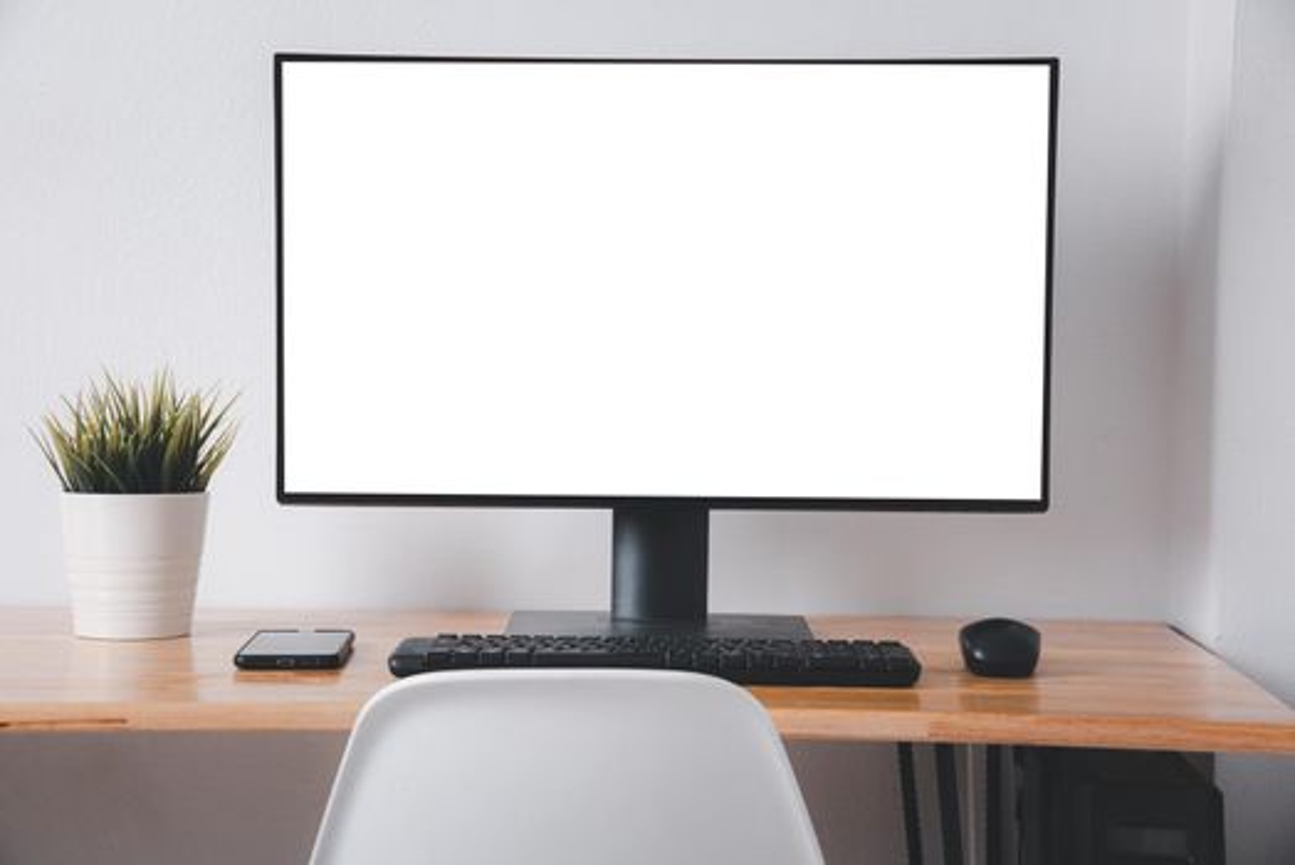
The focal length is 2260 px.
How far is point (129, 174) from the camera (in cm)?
228.6
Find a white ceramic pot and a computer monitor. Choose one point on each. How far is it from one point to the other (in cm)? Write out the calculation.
White ceramic pot: at (132, 562), depth ≈ 203.2 cm
Computer monitor: at (668, 292), depth ≈ 203.3 cm
Gap across the image ≈ 53.9 cm
Depth gap = 203.3 - 203.2 = 0.1 cm
Straight-line distance = √(gap across the image² + depth gap²) = √(53.9² + 0.1²) = 53.9 cm
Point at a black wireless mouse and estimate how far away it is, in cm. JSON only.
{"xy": [999, 648], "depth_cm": 190.4}
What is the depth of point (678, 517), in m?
2.064
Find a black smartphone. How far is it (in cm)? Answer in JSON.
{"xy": [295, 651], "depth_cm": 194.1}
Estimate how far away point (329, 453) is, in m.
2.047
